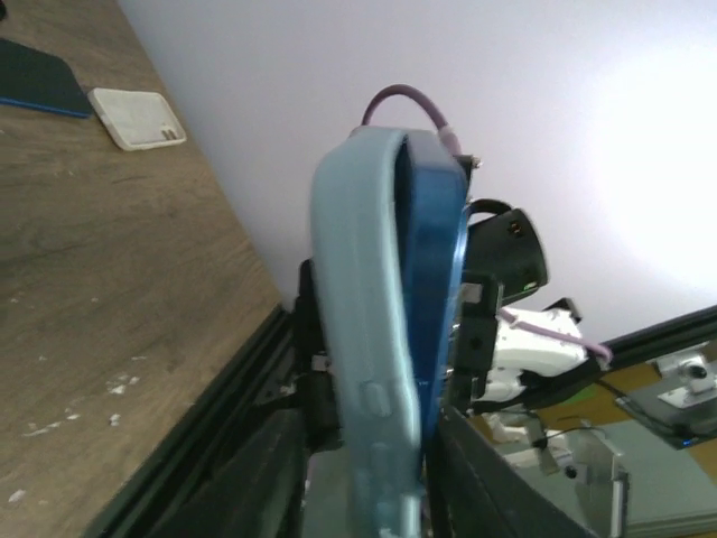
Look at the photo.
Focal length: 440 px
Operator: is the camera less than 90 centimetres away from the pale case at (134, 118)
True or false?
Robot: true
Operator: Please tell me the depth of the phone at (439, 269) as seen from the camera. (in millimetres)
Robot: about 67 millimetres
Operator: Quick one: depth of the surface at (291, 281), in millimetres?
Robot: about 805 millimetres
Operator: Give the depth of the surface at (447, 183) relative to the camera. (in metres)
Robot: about 0.066 metres
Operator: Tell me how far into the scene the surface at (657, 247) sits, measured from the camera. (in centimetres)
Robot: about 70.2 centimetres
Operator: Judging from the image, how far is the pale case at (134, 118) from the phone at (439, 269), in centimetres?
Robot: about 61.8 centimetres
